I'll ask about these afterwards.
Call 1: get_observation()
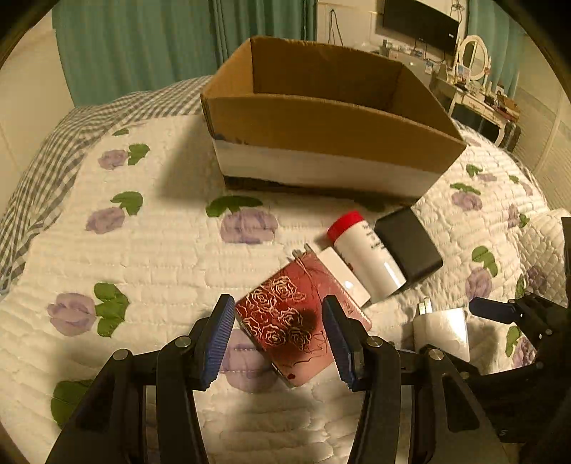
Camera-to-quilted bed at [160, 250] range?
Roughly 159mm from the viewpoint.
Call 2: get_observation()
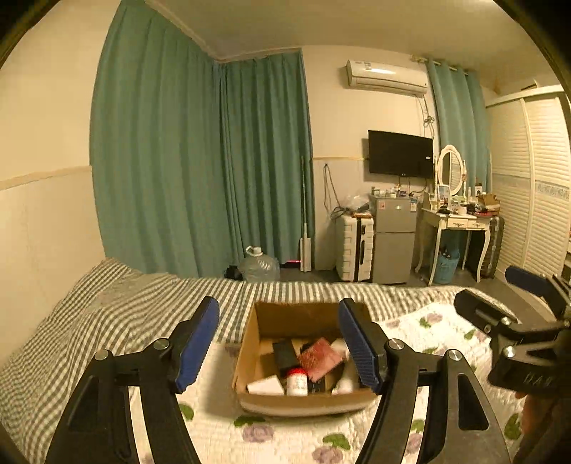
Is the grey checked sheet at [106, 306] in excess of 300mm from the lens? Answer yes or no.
Yes.
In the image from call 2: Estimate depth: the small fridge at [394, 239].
About 1738mm from the camera.
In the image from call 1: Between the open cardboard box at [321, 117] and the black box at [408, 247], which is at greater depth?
It's the black box.
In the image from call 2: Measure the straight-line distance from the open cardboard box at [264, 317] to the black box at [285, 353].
It's about 84mm.
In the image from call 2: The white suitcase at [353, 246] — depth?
Estimated at 1786mm.
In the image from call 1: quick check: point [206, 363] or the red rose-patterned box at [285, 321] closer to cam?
Point [206, 363].
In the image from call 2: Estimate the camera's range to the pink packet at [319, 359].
Depth: 358mm.
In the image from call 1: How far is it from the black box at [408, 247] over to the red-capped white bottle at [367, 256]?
About 41mm.
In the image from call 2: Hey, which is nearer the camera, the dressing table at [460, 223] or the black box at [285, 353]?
Closer: the black box
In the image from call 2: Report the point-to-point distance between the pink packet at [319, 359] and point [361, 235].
They're about 1551mm apart.
